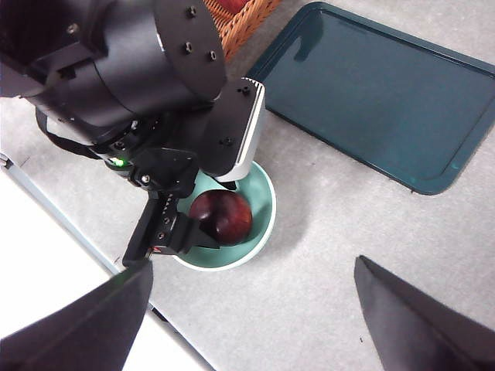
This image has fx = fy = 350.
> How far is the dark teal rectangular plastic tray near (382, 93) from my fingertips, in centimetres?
33.3 cm
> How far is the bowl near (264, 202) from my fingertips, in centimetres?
24.3 cm
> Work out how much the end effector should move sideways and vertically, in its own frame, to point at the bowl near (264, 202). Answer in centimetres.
right: 1.1 cm; down: 7.8 cm
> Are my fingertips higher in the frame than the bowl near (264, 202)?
no
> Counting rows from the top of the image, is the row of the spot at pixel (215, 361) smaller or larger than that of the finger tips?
larger
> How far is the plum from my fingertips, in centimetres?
20.8 cm
